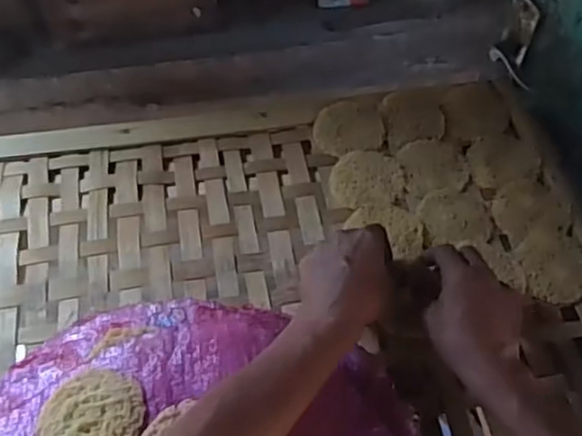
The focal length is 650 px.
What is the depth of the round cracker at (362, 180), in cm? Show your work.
Edges: (328, 180), (404, 180)
Real size: about 8.2 cm
Size in pixels = 404 - 328 = 76 px
Distance from the camera = focal length * real size / size in pixels = 650 * 8.2 / 76 = 70.1 cm
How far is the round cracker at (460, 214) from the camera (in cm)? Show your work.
Edges: (419, 217), (490, 218)
Real size: about 7.5 cm
Size in pixels = sqrt((490 - 419)^2 + (218 - 217)^2) = 71 px
Distance from the camera = focal length * real size / size in pixels = 650 * 7.5 / 71 = 68.7 cm
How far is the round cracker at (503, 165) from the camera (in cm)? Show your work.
Edges: (466, 161), (540, 161)
Real size: about 8.1 cm
Size in pixels = 540 - 466 = 74 px
Distance from the camera = focal length * real size / size in pixels = 650 * 8.1 / 74 = 71.1 cm
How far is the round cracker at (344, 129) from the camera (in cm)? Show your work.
Edges: (312, 131), (385, 131)
Real size: about 8.3 cm
Size in pixels = 385 - 312 = 73 px
Distance from the camera = focal length * real size / size in pixels = 650 * 8.3 / 73 = 73.9 cm
